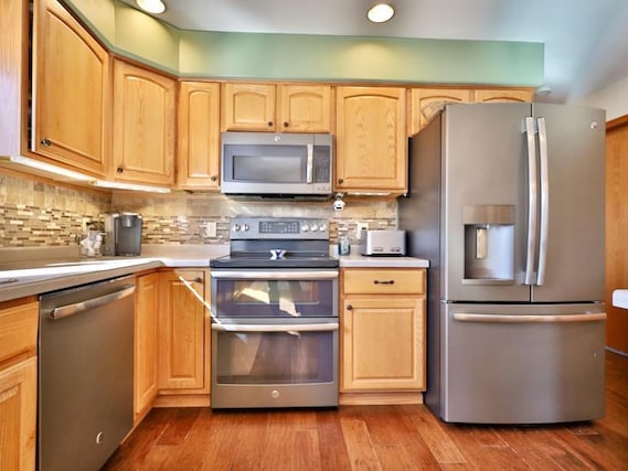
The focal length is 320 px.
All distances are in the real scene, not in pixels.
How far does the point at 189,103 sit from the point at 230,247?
1013mm

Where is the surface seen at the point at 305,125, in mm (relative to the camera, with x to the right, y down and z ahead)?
(-61, -745, 2187)

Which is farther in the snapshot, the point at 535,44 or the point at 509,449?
the point at 535,44

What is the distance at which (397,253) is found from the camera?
85.7 inches

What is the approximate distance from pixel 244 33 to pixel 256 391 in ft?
7.34

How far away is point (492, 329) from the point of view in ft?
5.64

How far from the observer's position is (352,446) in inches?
62.2

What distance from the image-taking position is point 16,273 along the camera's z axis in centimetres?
114

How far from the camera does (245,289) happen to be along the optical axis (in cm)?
184

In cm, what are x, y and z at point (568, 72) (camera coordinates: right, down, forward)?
(204, -131, 263)

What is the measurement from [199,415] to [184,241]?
3.88 ft

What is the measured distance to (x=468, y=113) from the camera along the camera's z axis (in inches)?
67.8

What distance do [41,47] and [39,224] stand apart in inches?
34.6

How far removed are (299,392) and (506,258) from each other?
1.34 meters

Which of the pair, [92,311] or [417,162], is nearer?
[92,311]

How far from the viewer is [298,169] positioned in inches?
82.6

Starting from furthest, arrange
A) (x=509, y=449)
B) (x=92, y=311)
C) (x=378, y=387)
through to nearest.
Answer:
(x=378, y=387) > (x=509, y=449) > (x=92, y=311)

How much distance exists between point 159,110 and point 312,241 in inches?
51.6

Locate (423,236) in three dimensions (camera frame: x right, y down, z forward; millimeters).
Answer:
(677, 7, 2025)

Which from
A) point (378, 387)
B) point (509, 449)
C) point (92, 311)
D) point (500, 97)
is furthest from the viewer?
point (500, 97)

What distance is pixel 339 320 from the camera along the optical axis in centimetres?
189

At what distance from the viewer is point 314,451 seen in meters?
1.53
